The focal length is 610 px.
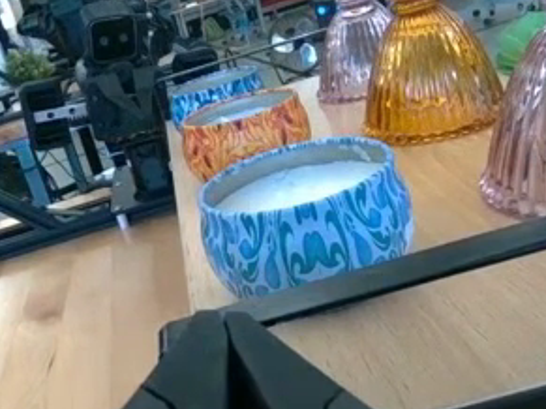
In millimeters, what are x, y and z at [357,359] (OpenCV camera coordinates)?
(20, 39, 155)

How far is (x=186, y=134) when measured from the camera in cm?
29.2

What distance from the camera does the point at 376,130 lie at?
0.317 m

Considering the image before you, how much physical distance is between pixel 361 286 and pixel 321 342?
0.061ft

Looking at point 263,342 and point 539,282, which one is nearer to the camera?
point 263,342

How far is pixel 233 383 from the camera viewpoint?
3.45 inches

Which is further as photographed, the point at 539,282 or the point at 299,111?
the point at 299,111

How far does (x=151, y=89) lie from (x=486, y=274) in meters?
0.420

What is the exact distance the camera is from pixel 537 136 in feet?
0.669

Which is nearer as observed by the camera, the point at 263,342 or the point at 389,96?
the point at 263,342

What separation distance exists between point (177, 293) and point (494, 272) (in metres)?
0.386

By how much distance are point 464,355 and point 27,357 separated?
0.429 metres

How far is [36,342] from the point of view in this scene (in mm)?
506

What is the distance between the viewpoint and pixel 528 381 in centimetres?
13.8

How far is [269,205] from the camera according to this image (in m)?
0.186

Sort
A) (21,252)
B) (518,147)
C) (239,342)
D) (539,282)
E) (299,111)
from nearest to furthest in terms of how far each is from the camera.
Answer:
(239,342) < (539,282) < (518,147) < (299,111) < (21,252)

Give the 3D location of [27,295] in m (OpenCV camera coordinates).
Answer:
(-0.256, 0.095, 0.602)

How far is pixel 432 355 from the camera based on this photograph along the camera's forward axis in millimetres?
151

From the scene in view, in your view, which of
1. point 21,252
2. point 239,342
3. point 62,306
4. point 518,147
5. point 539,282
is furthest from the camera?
point 21,252

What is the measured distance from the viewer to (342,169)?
0.650 ft

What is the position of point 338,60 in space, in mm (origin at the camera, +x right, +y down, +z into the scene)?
(40, -93, 414)

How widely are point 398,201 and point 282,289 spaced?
0.127 ft

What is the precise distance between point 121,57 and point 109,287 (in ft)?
0.720
